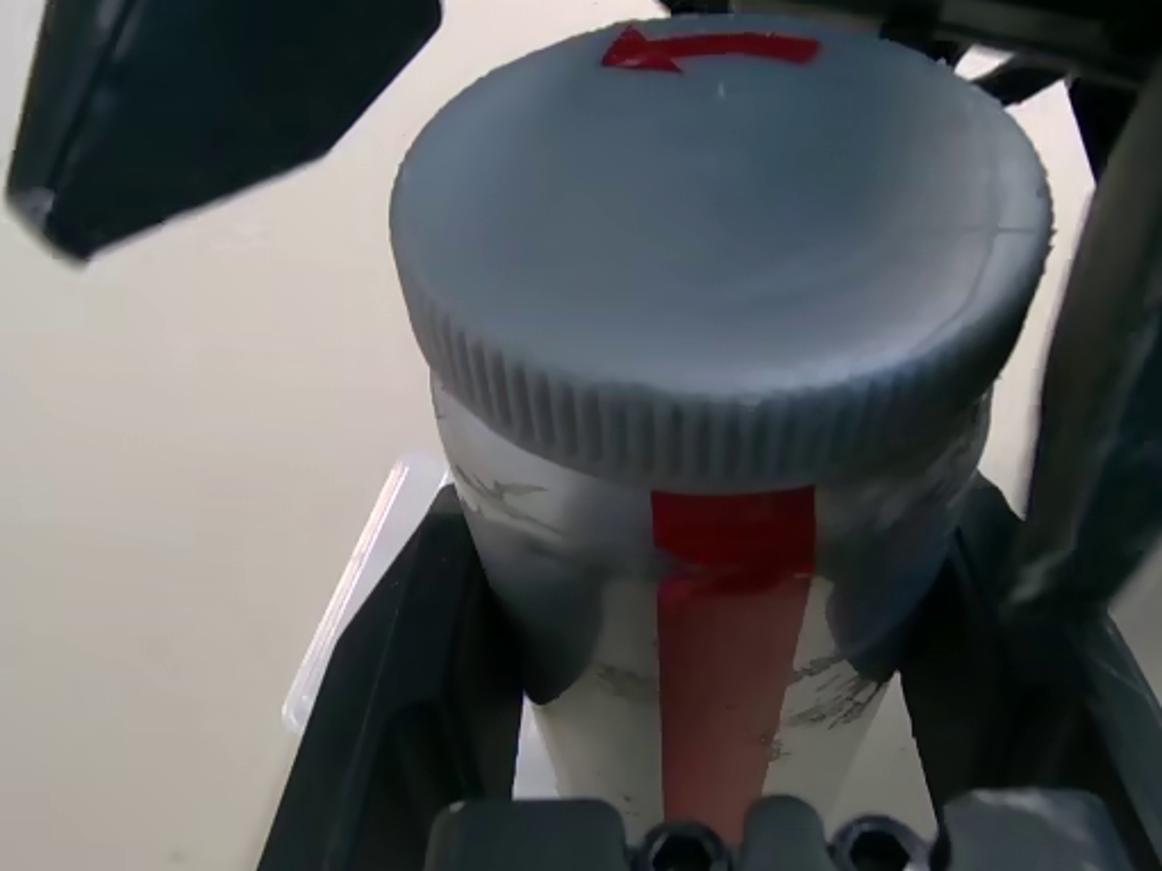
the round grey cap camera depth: 0.066 m
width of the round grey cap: 0.049 m
